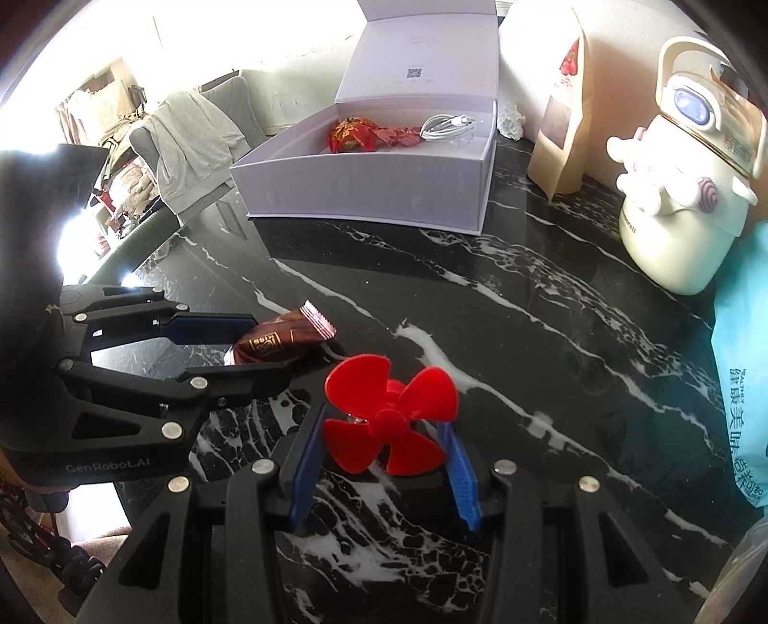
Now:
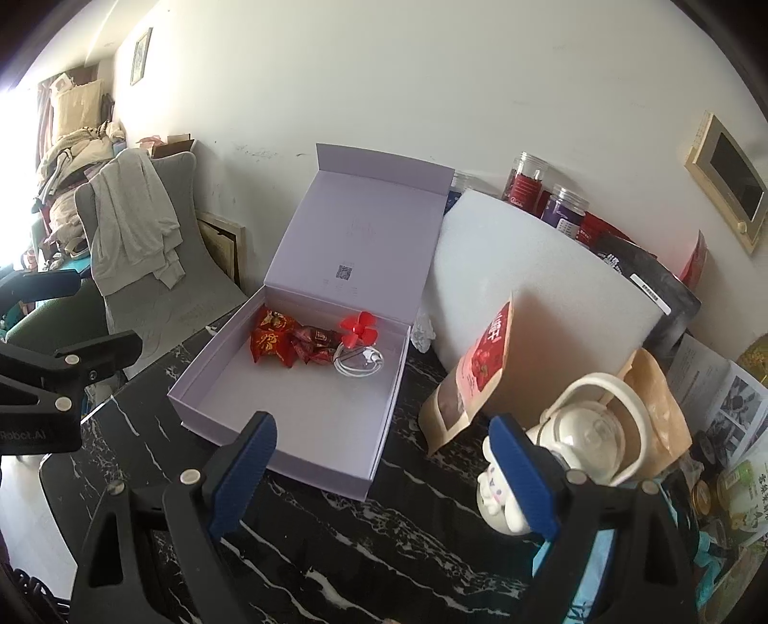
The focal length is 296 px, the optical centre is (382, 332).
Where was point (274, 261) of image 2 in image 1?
[342, 85]
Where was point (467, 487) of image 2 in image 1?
[608, 238]
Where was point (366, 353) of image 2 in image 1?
[454, 121]
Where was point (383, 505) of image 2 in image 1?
[507, 241]
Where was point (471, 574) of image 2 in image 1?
[648, 344]
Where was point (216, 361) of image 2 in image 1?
[289, 156]
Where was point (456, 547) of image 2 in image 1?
[618, 302]
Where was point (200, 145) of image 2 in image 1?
[247, 71]
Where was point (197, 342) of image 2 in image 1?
hidden
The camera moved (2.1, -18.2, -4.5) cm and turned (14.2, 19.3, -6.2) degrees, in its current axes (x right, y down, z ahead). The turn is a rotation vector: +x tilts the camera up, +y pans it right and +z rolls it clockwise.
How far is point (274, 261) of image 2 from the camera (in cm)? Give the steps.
Match in image 1: (342, 85)
Lens distortion: too large to triangulate
Depth: about 40.7 cm
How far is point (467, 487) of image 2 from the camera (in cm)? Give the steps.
Match in image 1: (608, 238)
Lens distortion: too large to triangulate
Depth: about 28.9 cm
